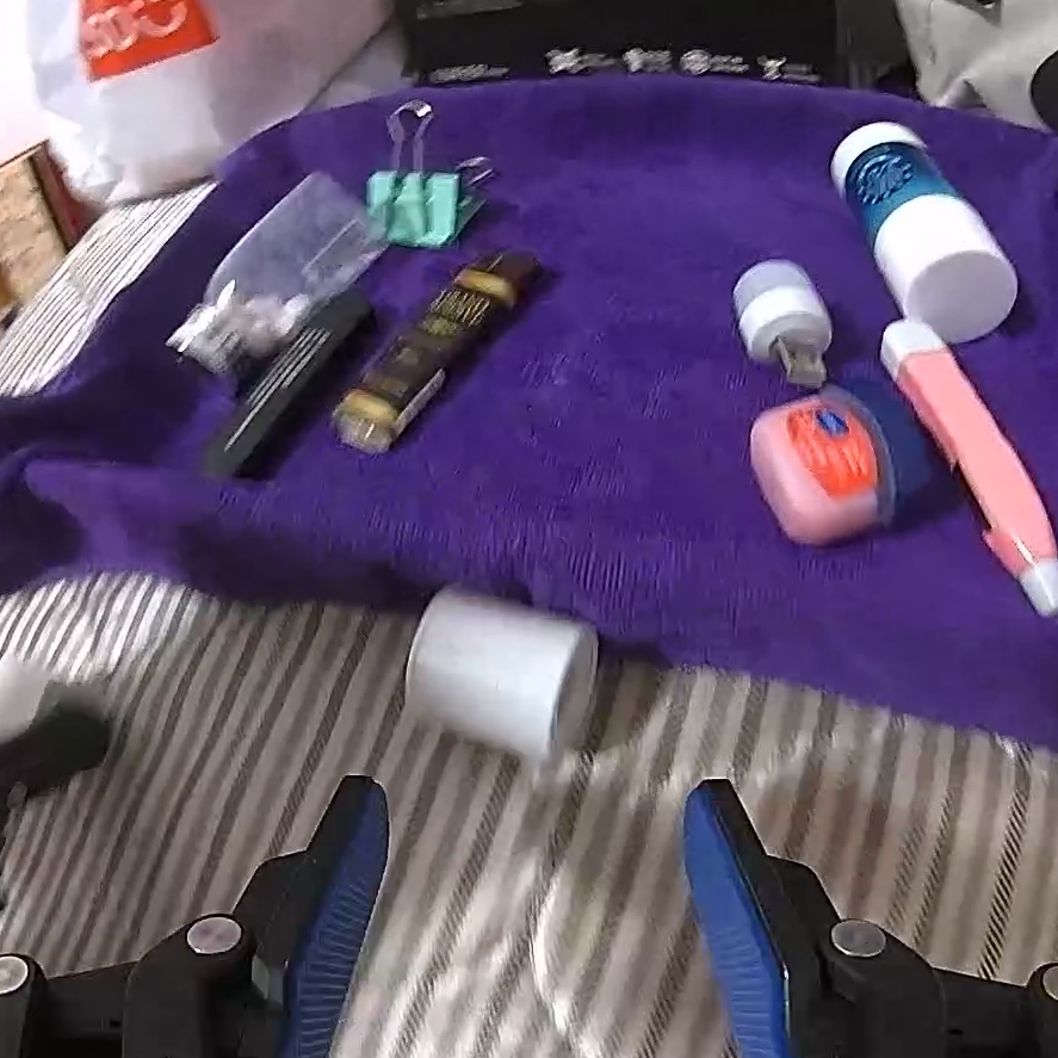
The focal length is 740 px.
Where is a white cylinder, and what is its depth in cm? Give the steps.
Pixel: (505, 678)
Edge pixels: (483, 743), (521, 607)
Size in pixels = √((521 - 483)² + (743 - 607)²) = 141 px
Physical size ≈ 2.7 cm
Distance = focal length × physical size / size in pixels = 740 × 2.7 / 141 = 14.2 cm
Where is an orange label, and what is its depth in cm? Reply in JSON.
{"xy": [835, 451], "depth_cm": 14.8}
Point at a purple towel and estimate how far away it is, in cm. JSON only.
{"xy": [583, 478], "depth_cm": 18.2}
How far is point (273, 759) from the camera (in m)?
0.17
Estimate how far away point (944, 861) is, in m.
0.13
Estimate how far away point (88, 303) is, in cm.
31.1
